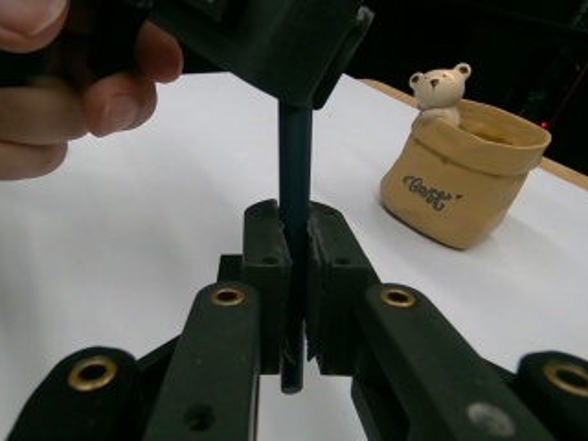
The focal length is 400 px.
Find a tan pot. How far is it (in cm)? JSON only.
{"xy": [463, 173], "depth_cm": 23.7}
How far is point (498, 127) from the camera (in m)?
0.268
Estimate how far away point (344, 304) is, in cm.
7.8
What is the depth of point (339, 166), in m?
0.346
